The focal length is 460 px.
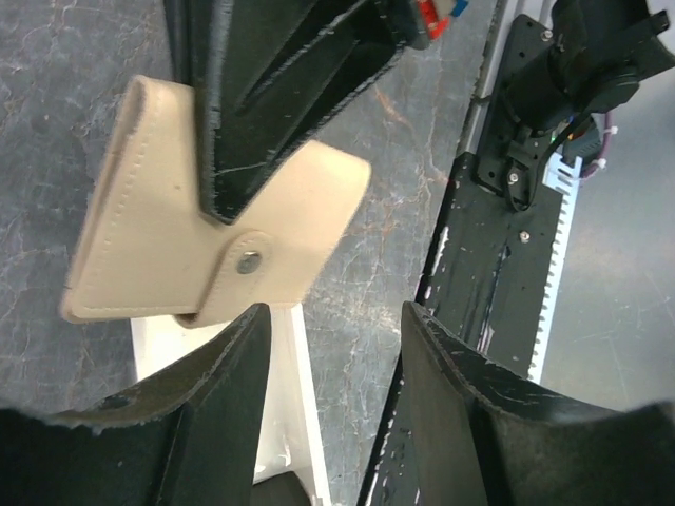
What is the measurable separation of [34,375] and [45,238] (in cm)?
8.7

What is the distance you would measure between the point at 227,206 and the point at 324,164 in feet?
0.146

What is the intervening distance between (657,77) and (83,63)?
593 mm

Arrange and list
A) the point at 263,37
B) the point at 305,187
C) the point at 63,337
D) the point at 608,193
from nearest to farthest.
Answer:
1. the point at 263,37
2. the point at 305,187
3. the point at 63,337
4. the point at 608,193

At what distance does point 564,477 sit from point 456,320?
345 millimetres

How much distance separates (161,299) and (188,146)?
0.052 m

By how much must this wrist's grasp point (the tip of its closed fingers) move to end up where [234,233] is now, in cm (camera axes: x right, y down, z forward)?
(-3.4, -2.6, 0.8)

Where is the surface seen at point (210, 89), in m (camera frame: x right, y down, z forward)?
(-0.034, -0.044, 0.121)

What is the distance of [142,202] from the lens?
12.9cm

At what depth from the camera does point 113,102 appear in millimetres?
326

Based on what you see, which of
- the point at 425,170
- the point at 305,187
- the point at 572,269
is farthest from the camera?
the point at 572,269

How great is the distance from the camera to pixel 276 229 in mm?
170

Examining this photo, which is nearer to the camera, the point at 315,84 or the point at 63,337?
the point at 315,84

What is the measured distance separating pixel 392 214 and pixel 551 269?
16.5cm

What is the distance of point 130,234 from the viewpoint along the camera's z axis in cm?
13.0

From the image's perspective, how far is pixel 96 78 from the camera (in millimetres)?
325

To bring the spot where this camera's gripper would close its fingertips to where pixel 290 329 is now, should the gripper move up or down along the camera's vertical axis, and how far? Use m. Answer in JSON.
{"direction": "down", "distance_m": 0.028}

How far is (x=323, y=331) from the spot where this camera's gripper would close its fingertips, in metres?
0.200

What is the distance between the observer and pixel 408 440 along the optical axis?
1.151 ft

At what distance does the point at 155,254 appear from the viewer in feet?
0.459

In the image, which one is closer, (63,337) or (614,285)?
(63,337)

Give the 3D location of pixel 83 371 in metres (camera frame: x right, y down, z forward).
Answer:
(-0.162, 0.076, 0.290)

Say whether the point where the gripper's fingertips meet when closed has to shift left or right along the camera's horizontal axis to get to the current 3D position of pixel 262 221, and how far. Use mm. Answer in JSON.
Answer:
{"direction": "left", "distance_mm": 26}

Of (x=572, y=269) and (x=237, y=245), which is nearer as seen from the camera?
(x=237, y=245)

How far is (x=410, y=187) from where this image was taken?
1.287 feet

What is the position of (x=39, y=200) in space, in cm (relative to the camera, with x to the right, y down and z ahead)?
(-19.6, -3.4, 29.9)

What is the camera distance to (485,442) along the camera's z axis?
6.1cm
